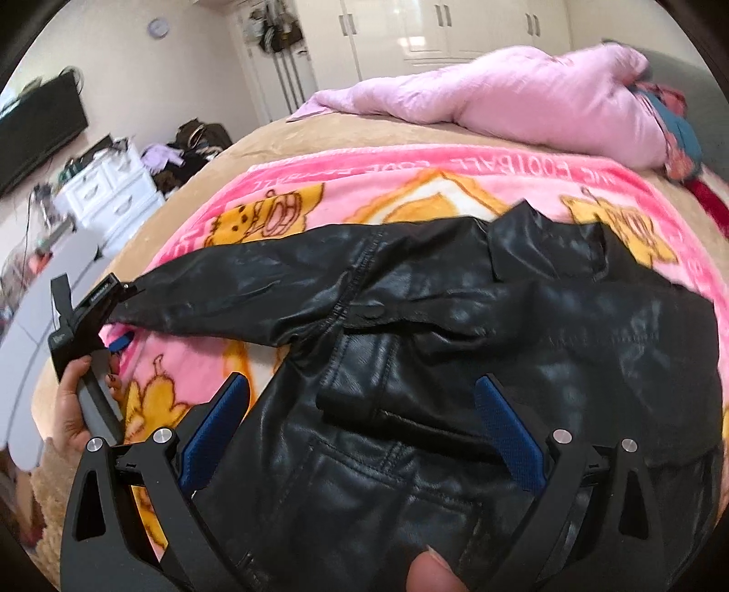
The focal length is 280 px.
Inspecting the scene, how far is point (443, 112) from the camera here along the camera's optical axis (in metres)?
0.69

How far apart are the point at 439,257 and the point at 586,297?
157 mm

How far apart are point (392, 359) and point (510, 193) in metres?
0.35

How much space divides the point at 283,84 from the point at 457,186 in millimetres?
3211

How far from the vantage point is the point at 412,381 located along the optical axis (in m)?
0.18

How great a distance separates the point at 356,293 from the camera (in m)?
0.27

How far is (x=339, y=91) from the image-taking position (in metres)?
1.16

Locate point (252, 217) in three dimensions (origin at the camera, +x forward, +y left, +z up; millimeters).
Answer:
(443, 190, 140)

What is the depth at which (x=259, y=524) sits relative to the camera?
0.14 m

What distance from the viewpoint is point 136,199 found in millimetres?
1138

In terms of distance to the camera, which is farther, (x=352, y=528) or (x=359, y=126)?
(x=359, y=126)

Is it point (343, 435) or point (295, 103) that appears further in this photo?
point (295, 103)

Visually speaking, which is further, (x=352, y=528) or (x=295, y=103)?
(x=295, y=103)

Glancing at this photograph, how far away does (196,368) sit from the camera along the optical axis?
259 mm

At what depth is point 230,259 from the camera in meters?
0.34

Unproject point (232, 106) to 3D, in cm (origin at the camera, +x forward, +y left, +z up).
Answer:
(228.9, 143.5, 212.5)

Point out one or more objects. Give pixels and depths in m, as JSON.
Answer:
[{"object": "bunched lilac quilt", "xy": [524, 96], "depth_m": 0.461}, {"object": "black leather jacket", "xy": [433, 346], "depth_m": 0.196}, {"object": "pink cartoon blanket", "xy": [401, 182], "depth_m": 0.435}]

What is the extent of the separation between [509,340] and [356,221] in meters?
0.27
